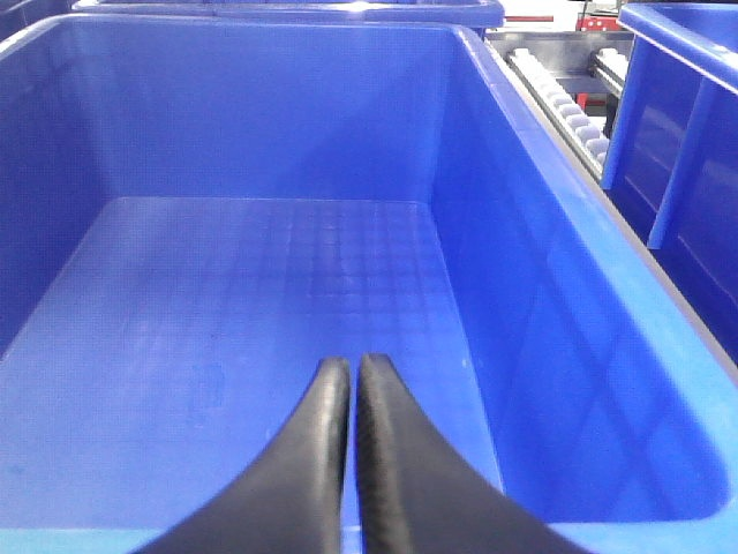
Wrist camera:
Distance of the spot at pixel (706, 261) from the lens in cm? Answer in a sentence.
It's about 41.0 centimetres away.
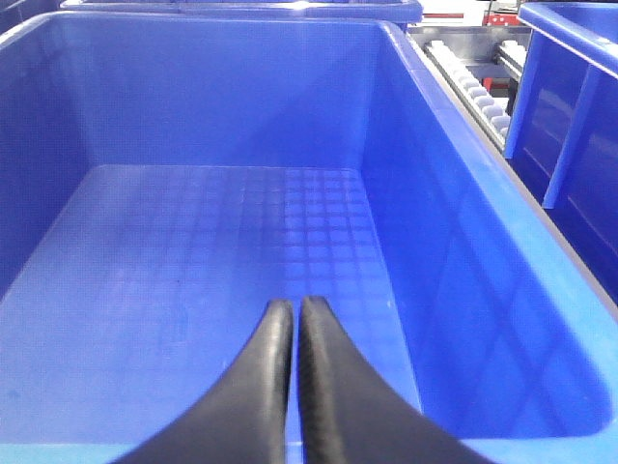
Distance of the spot at pixel (523, 92) from the lens in cm? Answer in a sentence.
It's about 50.3 centimetres away.
